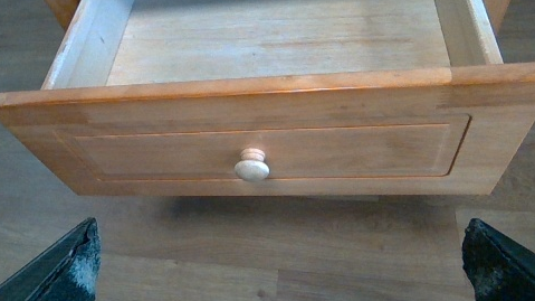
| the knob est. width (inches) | 0.9 |
